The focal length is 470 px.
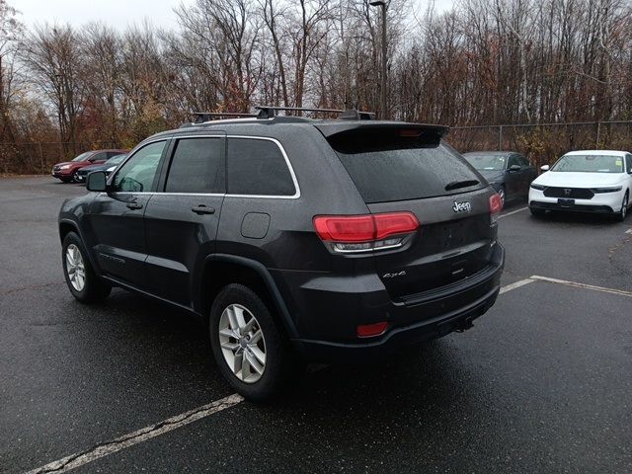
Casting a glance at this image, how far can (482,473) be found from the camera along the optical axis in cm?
238

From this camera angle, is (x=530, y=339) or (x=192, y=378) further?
(x=530, y=339)

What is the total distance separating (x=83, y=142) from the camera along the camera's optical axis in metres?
34.6

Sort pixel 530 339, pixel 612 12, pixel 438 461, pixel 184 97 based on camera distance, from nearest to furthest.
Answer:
pixel 438 461 → pixel 530 339 → pixel 612 12 → pixel 184 97

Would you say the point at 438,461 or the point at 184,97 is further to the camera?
the point at 184,97

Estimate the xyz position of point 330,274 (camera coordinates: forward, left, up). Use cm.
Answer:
(254, -8, -20)

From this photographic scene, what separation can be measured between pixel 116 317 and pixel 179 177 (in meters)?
1.84

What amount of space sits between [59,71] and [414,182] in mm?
37904

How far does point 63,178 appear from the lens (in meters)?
23.6

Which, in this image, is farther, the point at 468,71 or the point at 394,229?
the point at 468,71

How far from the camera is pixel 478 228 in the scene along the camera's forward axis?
317 centimetres

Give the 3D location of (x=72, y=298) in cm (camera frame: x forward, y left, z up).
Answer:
(526, 272, -69)

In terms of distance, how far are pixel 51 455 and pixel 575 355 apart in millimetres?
3644

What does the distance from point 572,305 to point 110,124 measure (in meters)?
34.8

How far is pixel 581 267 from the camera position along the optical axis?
21.3ft

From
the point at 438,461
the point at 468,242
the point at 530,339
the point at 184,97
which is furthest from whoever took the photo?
the point at 184,97

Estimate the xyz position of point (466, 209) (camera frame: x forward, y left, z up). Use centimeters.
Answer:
(303, -97, 17)

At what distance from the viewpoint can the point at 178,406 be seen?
9.94 feet

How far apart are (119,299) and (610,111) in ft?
72.2

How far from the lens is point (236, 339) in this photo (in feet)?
10.2

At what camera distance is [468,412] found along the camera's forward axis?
2930mm

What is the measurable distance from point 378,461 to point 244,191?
1.76 metres

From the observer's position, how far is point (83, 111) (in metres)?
35.0
